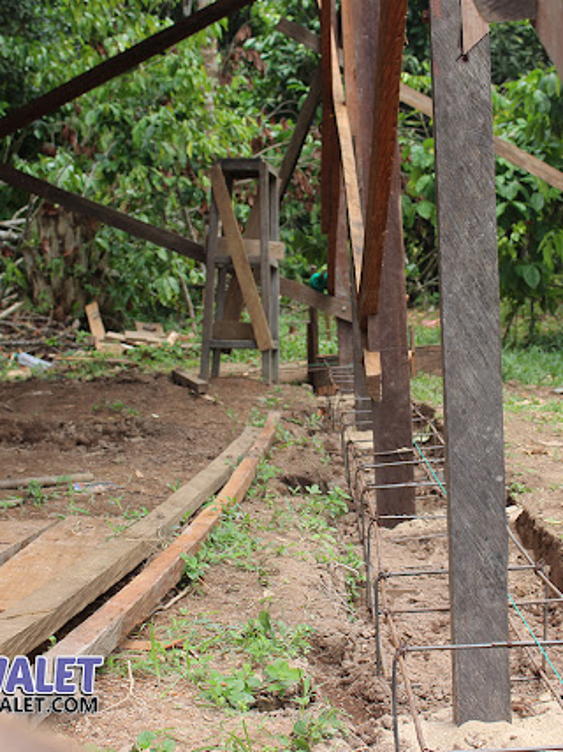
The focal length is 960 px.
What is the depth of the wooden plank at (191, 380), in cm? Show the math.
Edges: (171, 371), (207, 390)
Real span ≈ 34.4 cm
Span in pixels = sqrt((207 - 171)^2 + (390 - 371)^2) = 41 px
Depth = focal length * real span / span in pixels = 960 * 34.4 / 41 = 805.5 cm
